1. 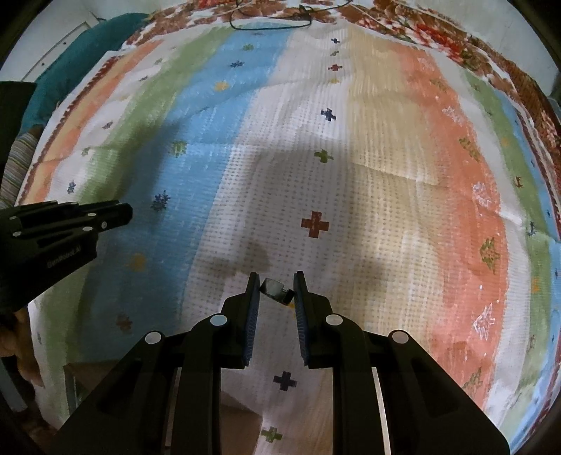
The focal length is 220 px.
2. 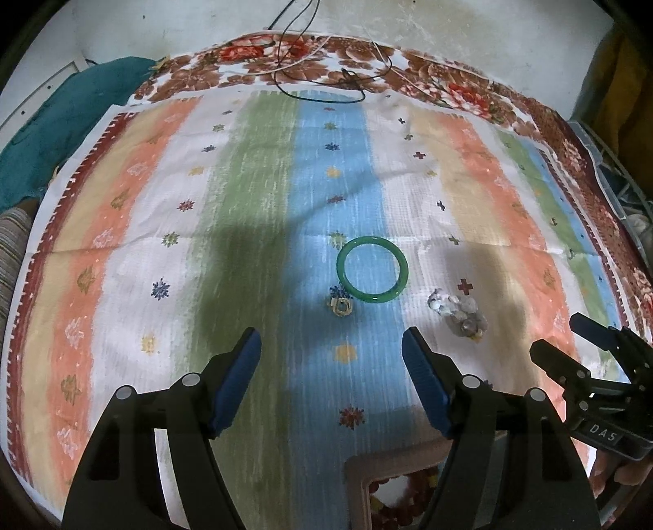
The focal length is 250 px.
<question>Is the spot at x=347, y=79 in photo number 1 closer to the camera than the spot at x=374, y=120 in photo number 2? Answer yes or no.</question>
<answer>yes</answer>
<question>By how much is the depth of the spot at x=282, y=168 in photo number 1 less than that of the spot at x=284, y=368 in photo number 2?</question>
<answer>2.7 cm</answer>
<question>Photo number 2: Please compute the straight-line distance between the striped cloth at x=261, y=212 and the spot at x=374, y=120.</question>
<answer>29.4 cm</answer>
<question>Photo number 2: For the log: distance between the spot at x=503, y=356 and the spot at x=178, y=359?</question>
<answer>33.5 cm</answer>
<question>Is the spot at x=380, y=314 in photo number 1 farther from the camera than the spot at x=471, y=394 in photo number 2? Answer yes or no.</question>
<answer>yes</answer>
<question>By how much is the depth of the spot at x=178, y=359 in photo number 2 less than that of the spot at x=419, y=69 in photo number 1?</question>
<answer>5.6 cm</answer>
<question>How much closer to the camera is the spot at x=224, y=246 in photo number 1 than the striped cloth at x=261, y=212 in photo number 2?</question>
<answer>11.9 cm</answer>
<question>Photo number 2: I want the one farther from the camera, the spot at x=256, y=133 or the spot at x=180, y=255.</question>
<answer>the spot at x=256, y=133</answer>
